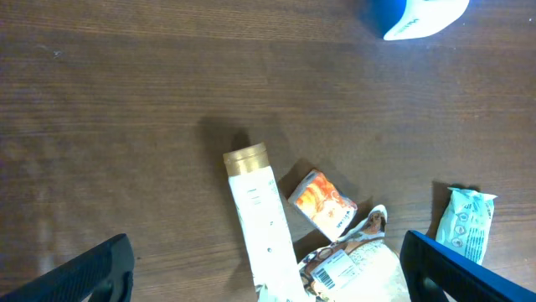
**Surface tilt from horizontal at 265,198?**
13 deg

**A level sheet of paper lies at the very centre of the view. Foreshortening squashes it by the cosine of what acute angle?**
13 deg

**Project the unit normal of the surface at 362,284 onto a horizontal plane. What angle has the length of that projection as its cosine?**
86 deg

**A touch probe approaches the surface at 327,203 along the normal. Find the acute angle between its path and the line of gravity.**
6 deg

